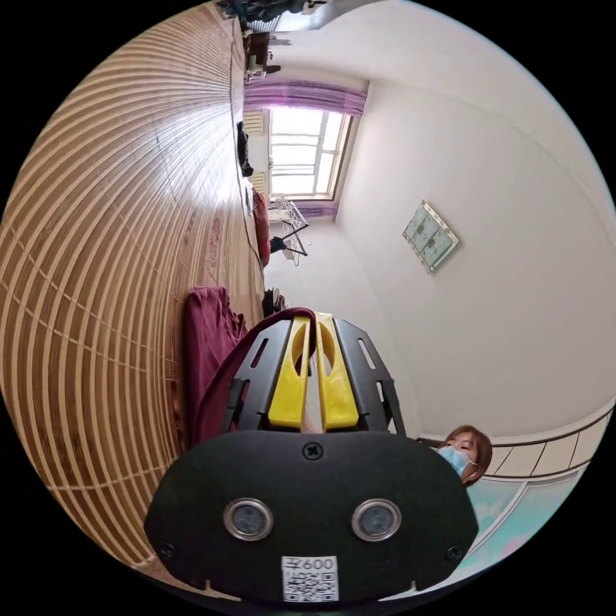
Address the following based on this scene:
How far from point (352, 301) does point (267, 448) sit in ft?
15.91

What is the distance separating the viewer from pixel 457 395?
2537mm

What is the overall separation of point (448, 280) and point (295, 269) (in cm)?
377.6

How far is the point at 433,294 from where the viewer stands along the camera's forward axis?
2898mm

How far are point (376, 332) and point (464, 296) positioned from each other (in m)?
2.45

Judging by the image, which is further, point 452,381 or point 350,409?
point 452,381

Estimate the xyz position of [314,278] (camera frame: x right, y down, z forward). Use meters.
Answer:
(0.078, -0.975, 4.931)

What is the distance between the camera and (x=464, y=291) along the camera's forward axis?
7.364 ft

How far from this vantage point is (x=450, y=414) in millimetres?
2684

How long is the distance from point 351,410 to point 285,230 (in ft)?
16.85

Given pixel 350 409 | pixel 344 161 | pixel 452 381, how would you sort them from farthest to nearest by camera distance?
pixel 344 161 > pixel 452 381 > pixel 350 409

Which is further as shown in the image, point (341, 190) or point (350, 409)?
point (341, 190)

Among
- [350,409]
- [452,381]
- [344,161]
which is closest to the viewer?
[350,409]

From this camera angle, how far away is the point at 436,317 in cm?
293.6

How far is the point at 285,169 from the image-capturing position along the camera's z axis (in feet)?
13.70

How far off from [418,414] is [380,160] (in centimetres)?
604.6

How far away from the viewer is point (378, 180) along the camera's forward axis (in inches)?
132.18

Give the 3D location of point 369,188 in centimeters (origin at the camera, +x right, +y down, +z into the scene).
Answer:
(144.3, -311.0, 374.2)

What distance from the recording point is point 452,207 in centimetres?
200.8

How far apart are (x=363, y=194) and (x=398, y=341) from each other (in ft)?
12.80

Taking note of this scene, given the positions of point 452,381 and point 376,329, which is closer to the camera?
point 452,381

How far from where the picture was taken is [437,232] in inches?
93.51

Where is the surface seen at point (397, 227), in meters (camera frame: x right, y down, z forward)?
(1.836, -1.828, 3.349)
